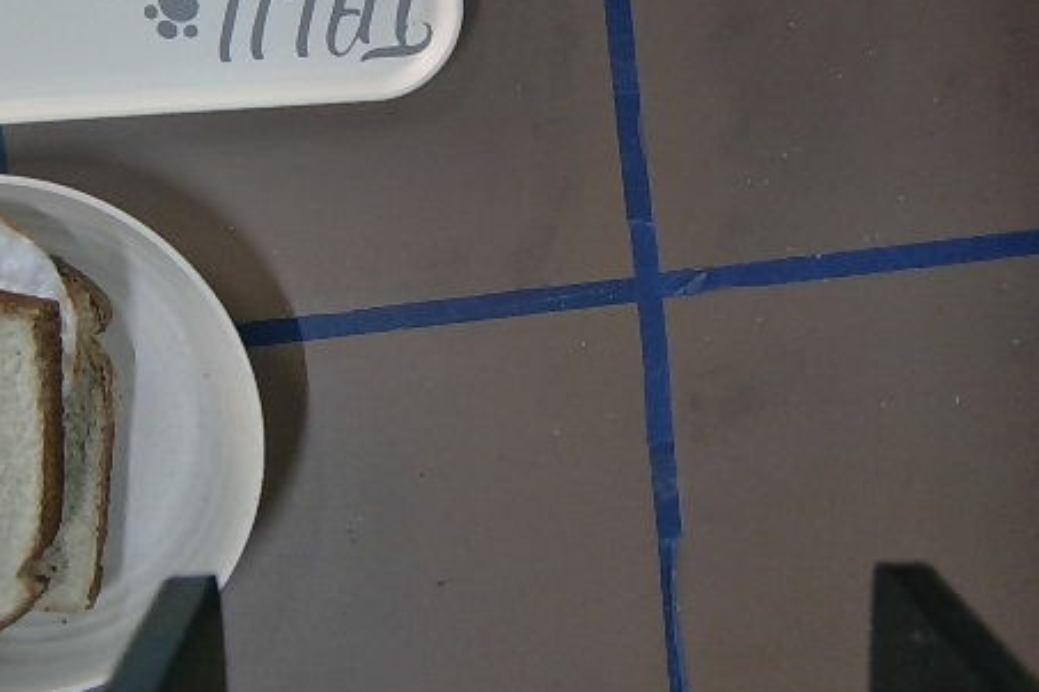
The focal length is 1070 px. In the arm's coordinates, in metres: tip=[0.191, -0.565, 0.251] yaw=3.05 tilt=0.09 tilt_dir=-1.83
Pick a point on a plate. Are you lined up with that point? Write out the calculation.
Plate: pixel (189, 413)
Spot straight below the gripper: (485, 339)
Offset right in the picture ≈ -0.116 m
Offset up in the picture ≈ -0.026 m
Picture right, in the arm's axes = (cos(yaw), sin(yaw)) = (cos(3.05), sin(3.05)) = (-0.996, 0.091)
Picture up, in the arm's axes = (-sin(yaw), cos(yaw)) = (-0.091, -0.996)
Move = offset right · picture right + offset up · picture up = -0.116 · (-0.996, 0.091) + (-0.026) · (-0.091, -0.996) = (0.118, 0.015) m
New position = tip + move = (0.191, -0.565) + (0.118, 0.015) = (0.309, -0.550) m
Length of the move = √(0.118² + 0.015²) = 0.119 m
Lined up (within 0.02 m)? 0.119 ≥ 0.02, so no
